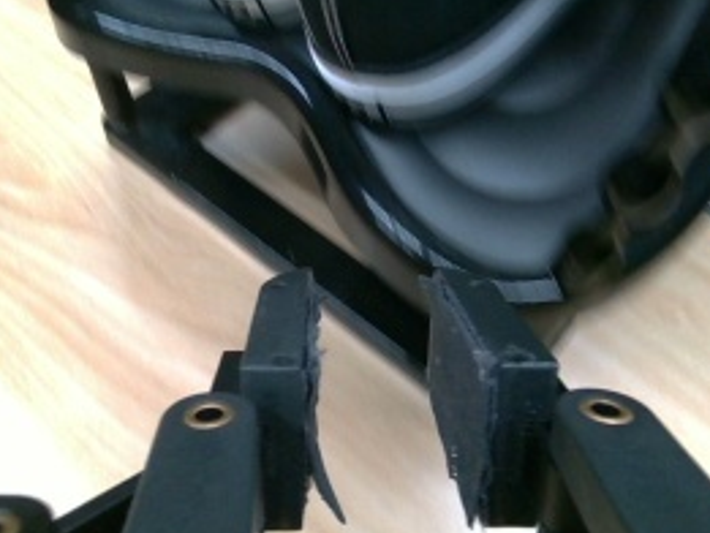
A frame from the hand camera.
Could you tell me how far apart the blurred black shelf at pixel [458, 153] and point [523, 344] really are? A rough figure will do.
Straight line: 13 centimetres.
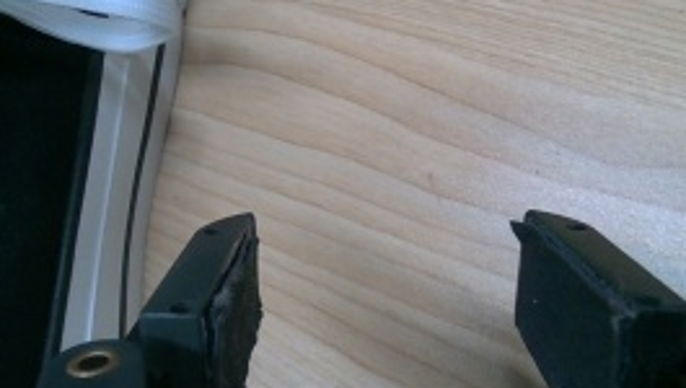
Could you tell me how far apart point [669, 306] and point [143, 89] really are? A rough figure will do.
Straight line: 14 centimetres.
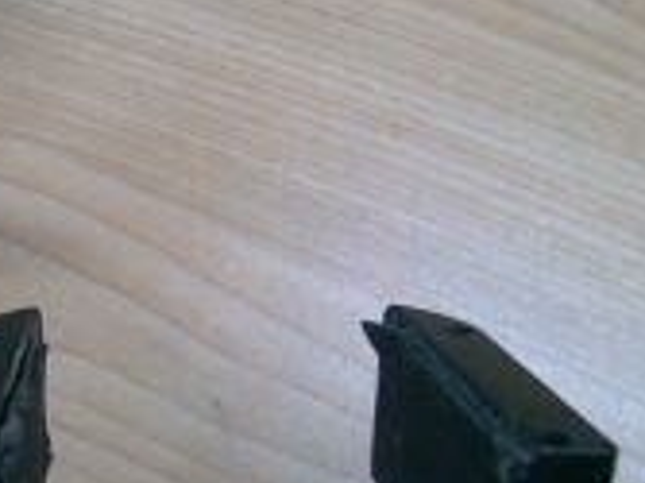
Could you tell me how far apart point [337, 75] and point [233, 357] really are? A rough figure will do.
Straight line: 7 centimetres.
